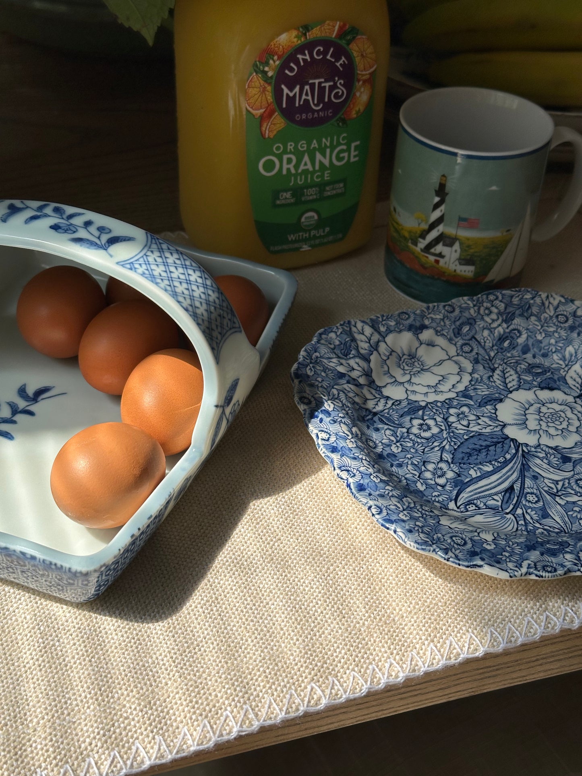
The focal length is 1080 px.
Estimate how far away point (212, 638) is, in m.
0.481
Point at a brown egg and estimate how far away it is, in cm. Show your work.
Pixel: (106, 474)
Edges: (56, 505), (157, 442)
Span in the image = sqrt((157 - 56)^2 + (505 - 442)^2) = 119 px
Physical span: about 5.3 cm
Depth = focal length * physical span / span in the image = 1080 * 5.3 / 119 = 48.1 cm
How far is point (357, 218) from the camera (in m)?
0.664
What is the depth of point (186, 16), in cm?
56.8
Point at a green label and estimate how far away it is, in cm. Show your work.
Pixel: (309, 133)
Edges: (294, 250), (324, 21)
Span in the image = sqrt((324 - 294)^2 + (250 - 21)^2) = 231 px
Physical span: about 12.9 cm
Depth = focal length * physical span / span in the image = 1080 * 12.9 / 231 = 60.3 cm
